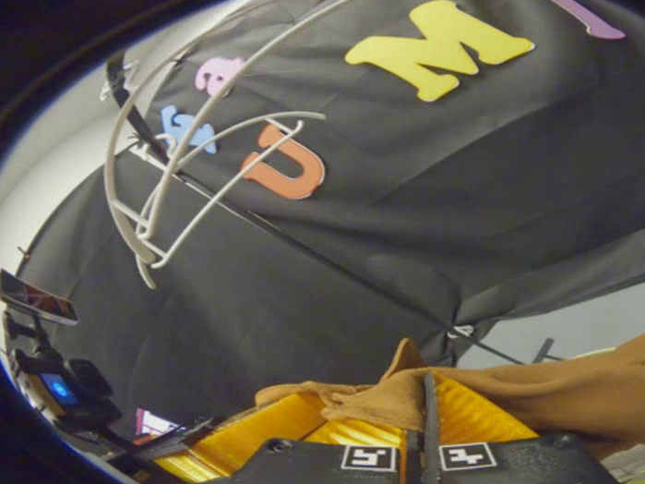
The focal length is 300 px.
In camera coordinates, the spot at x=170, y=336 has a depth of 122.6 cm.
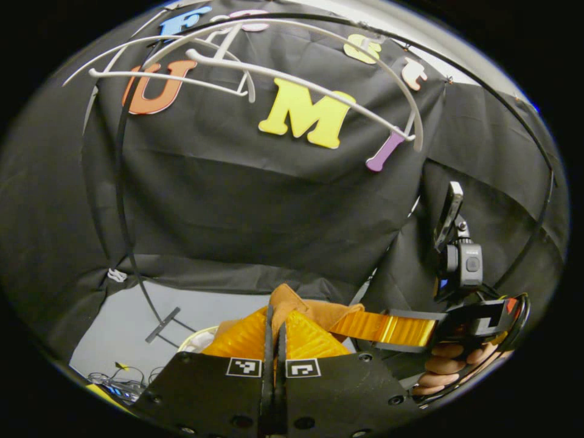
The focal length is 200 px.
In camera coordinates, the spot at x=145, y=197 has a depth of 60.7 cm.
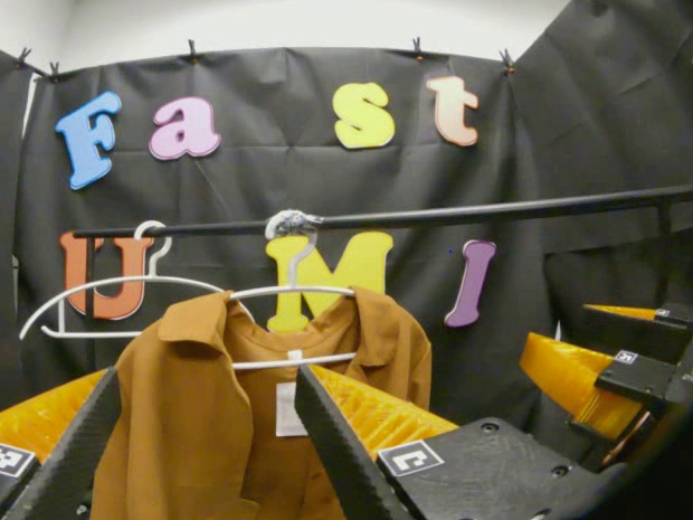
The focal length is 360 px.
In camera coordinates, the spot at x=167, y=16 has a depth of 131.1 cm.
